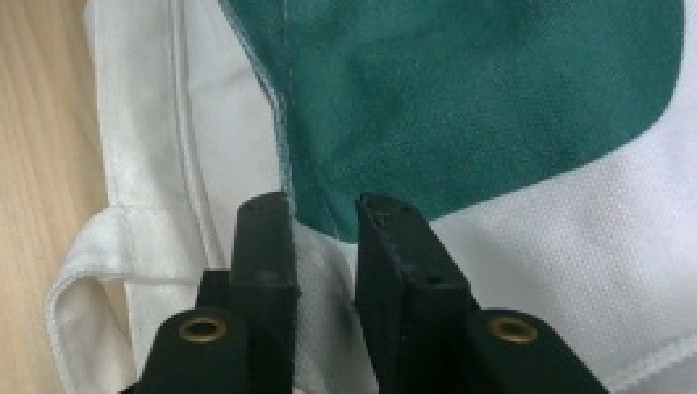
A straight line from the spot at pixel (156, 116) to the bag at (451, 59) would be 9.2 centimeters long.
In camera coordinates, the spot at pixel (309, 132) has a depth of 16.1 centimeters.
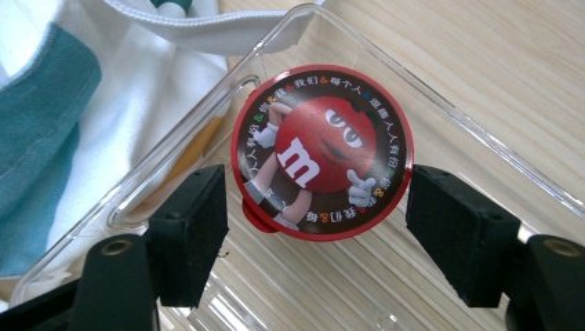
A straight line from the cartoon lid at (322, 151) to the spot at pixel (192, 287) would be 4.8 centimeters long.
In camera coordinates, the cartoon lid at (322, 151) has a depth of 8.4 centimeters.
